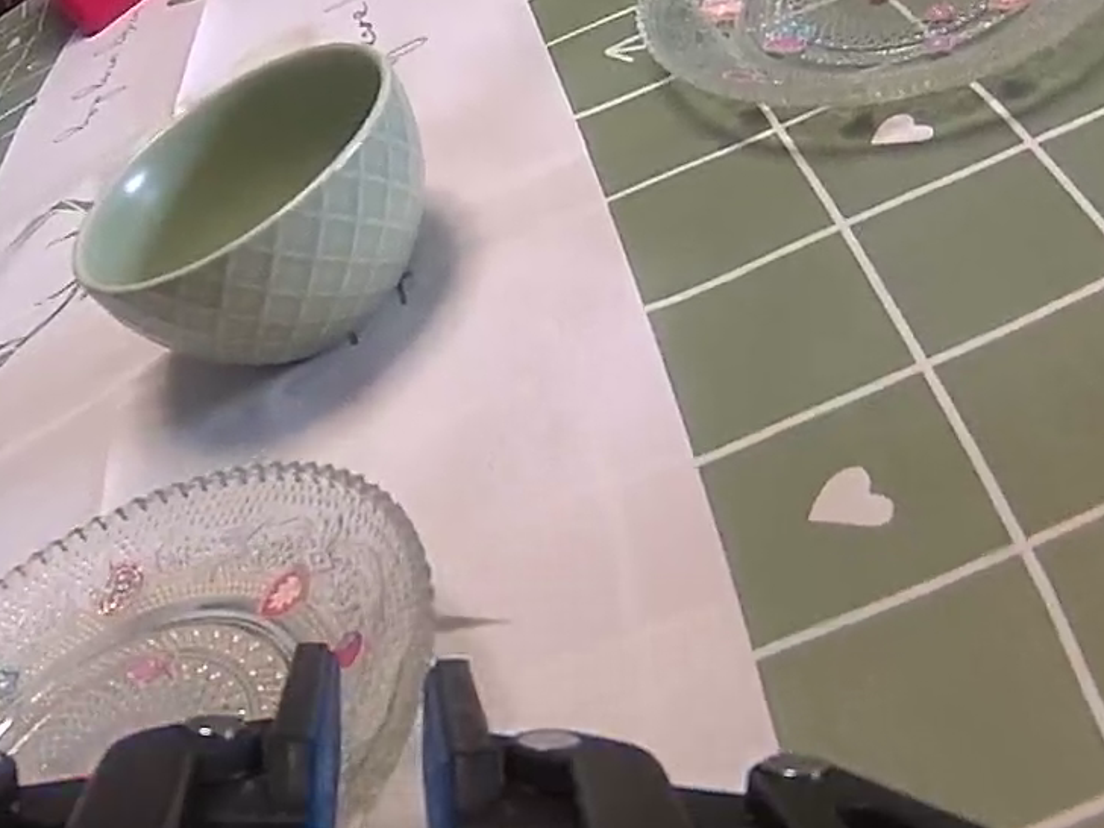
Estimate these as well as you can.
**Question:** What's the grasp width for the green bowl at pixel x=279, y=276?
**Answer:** 87mm

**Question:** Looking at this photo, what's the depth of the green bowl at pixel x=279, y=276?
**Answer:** 263mm

